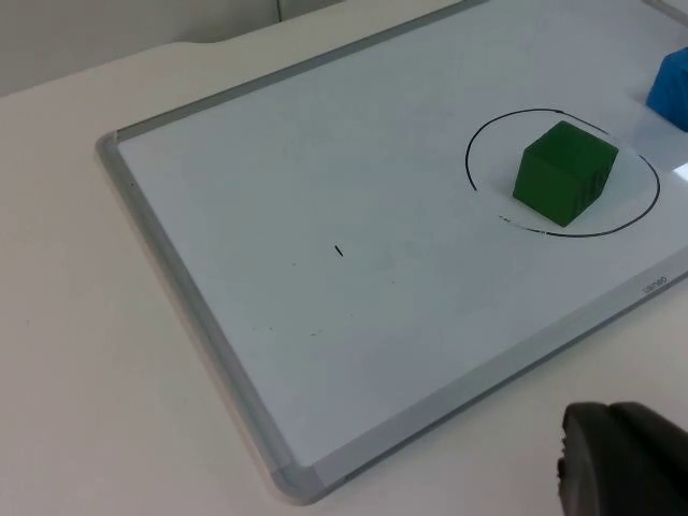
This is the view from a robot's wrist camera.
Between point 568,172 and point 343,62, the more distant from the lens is point 343,62.
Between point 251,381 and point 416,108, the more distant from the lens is point 416,108.
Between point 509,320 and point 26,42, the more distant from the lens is point 26,42.
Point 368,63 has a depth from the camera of 66 cm.
